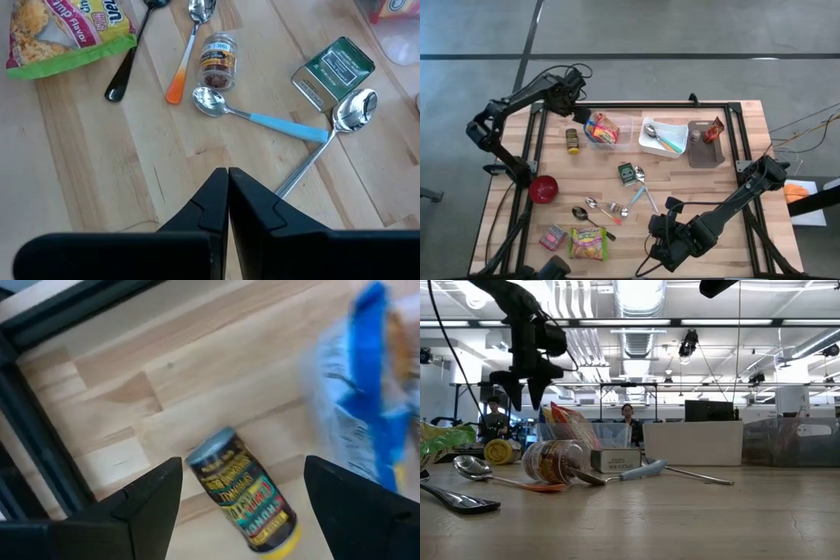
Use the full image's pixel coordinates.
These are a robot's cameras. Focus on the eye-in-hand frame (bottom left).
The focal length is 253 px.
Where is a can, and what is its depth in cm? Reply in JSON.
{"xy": [243, 495], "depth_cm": 19.8}
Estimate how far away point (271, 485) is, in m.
0.21
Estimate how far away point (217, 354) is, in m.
0.21
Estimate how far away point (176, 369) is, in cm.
21.9
